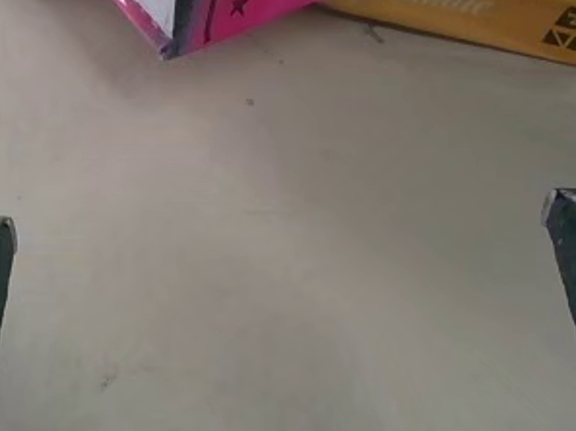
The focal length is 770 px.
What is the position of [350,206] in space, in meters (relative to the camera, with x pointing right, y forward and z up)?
(0.014, 0.179, 0.002)

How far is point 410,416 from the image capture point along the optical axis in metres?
0.151

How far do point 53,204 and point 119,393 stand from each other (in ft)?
0.141

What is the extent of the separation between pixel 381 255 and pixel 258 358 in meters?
0.040

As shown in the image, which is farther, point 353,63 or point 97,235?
point 353,63

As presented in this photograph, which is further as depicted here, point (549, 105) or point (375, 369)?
point (549, 105)

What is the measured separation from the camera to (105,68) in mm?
182

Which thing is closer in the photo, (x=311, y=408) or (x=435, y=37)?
(x=311, y=408)

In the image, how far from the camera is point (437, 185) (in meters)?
0.191

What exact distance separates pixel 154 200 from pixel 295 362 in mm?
45

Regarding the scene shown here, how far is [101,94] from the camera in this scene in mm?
177

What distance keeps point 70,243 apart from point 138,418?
1.50 inches

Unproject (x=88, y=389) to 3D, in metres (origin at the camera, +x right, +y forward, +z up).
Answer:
(-0.036, 0.135, -0.031)

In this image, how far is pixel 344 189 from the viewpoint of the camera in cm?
18.2

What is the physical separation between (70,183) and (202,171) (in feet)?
0.098

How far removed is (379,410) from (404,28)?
0.394 ft

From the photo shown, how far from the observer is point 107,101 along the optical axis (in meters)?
0.176

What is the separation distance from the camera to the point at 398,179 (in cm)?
18.9

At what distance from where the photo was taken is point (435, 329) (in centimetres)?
16.5

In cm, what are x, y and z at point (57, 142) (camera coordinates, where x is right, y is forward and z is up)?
(-5.1, 16.4, 1.6)

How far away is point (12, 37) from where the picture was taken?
179mm
